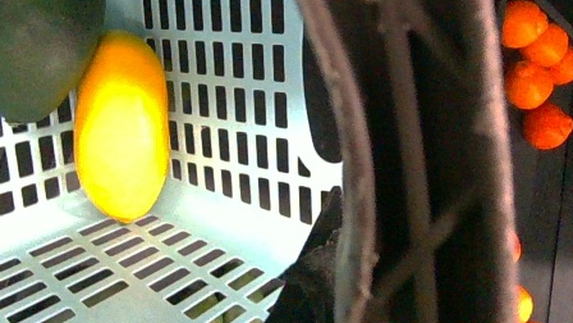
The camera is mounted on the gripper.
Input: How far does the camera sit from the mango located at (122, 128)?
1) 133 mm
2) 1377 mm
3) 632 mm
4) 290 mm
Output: 4
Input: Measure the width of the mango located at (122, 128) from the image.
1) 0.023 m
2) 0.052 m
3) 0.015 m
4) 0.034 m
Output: 2
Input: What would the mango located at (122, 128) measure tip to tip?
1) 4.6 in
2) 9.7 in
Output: 1
